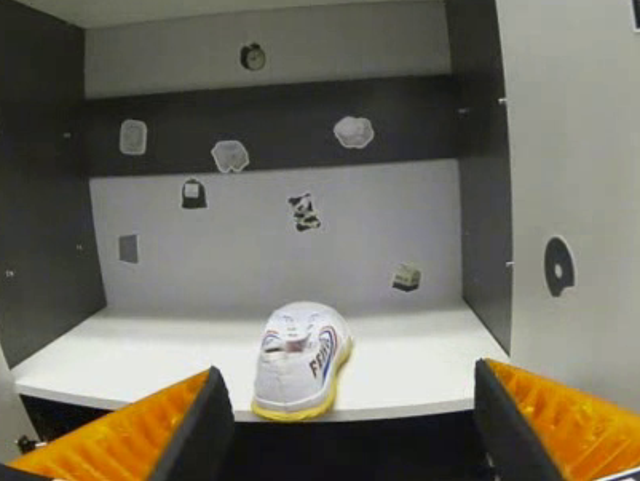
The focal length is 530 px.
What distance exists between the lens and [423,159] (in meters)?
0.61

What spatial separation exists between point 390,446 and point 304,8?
65.3 centimetres

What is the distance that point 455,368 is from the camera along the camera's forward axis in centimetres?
46.2

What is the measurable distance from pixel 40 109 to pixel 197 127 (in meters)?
0.20

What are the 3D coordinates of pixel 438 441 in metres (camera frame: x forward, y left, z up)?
(0.622, -0.150, -0.314)

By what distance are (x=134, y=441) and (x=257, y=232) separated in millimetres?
530

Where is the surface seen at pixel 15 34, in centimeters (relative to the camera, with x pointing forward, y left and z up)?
(43.6, 33.9, 23.1)

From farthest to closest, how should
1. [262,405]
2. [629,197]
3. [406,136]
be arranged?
[406,136], [262,405], [629,197]

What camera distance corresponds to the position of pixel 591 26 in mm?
198

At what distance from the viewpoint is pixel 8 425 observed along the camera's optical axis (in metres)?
0.41

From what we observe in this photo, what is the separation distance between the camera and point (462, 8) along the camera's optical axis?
47.0 cm

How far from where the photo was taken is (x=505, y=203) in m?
0.43

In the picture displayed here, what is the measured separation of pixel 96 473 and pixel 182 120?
57.3 cm

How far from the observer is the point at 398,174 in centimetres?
61.7

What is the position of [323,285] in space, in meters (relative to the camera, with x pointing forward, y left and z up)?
(0.658, -0.004, -0.067)

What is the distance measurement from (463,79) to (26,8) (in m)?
0.51

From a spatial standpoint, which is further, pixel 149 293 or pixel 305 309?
pixel 149 293

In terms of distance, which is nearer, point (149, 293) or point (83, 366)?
point (83, 366)

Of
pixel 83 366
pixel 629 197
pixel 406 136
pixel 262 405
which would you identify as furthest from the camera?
pixel 406 136

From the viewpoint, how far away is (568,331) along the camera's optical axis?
10.89 inches

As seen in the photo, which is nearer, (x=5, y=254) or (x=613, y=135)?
(x=613, y=135)

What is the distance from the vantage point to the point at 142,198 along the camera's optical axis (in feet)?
2.10

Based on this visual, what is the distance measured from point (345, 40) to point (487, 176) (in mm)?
270
